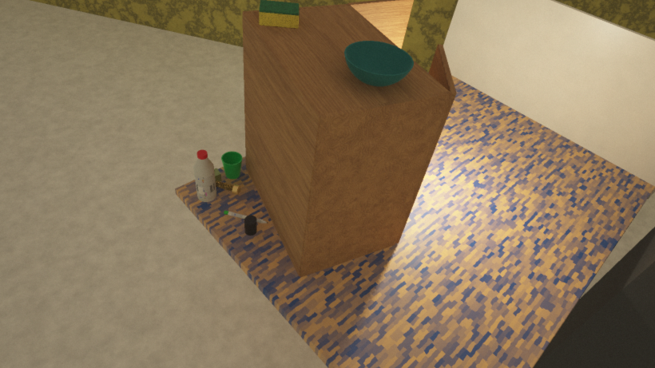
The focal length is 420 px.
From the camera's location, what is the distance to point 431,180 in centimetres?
153.5

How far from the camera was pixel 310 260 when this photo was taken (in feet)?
3.725

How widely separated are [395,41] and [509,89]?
82.8 cm

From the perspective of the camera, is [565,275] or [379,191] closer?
[379,191]

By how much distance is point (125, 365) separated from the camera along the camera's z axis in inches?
68.72

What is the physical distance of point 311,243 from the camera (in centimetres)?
107.9

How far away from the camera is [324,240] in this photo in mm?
1098

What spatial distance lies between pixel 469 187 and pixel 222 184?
0.880 meters

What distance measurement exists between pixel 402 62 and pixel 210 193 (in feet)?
2.385

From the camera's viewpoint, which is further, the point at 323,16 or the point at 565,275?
the point at 565,275

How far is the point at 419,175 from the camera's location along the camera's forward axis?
1.085m

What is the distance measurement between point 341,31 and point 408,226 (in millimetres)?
647

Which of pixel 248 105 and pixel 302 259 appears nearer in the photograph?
pixel 302 259

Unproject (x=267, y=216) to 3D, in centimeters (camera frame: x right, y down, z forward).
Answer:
(-19.1, 10.3, 131.8)

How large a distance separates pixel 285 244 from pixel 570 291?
0.865 m

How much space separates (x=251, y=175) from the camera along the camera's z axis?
4.655ft

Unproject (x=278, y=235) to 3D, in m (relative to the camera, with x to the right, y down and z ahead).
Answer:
(-0.150, 0.156, 1.272)

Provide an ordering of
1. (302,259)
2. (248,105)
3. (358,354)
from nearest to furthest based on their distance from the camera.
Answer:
(358,354) → (302,259) → (248,105)

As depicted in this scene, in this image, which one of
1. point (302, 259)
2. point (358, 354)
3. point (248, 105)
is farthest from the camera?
point (248, 105)

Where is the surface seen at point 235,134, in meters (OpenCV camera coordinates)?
(-0.641, -0.344, 2.890)

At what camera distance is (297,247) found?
3.686ft

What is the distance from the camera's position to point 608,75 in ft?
5.311

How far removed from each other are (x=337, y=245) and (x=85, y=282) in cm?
147.7
